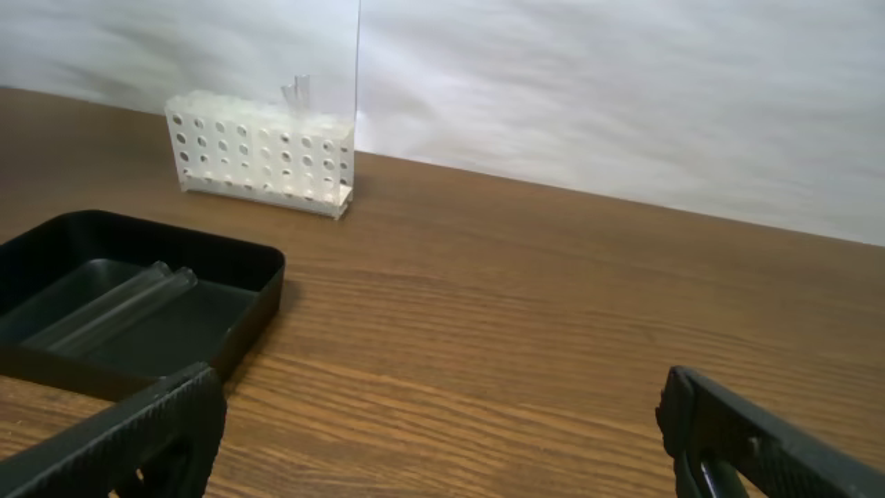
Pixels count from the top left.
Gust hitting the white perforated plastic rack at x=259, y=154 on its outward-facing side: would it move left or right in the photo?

right

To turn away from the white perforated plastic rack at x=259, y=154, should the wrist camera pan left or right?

right

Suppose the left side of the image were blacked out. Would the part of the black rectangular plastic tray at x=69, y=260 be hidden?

yes

